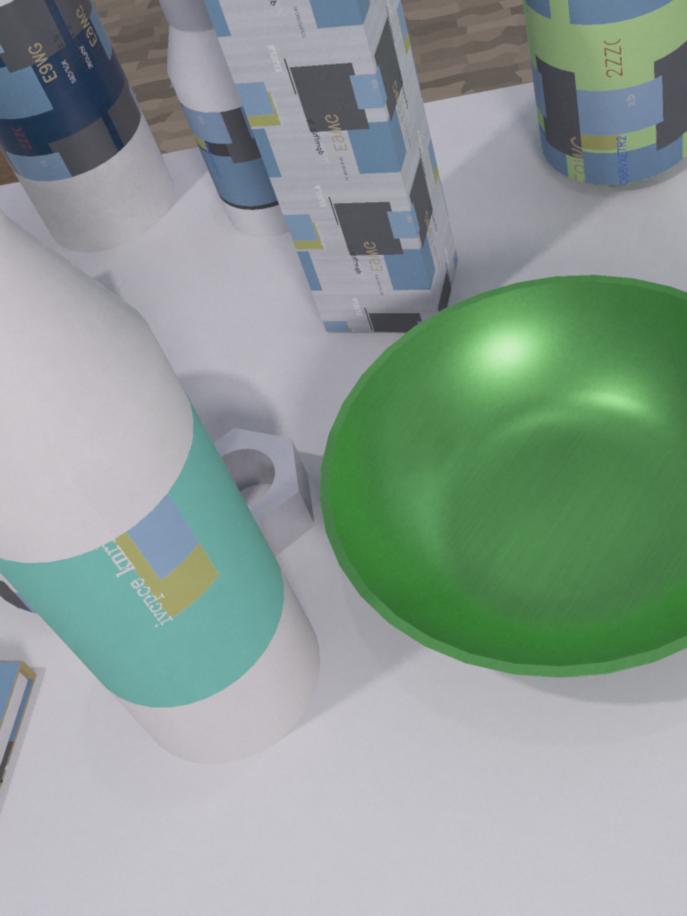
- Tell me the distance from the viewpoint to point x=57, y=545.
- 24.3 centimeters.
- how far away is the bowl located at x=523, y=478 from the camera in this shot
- 36.7 centimeters.
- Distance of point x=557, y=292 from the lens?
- 37.0 centimeters.
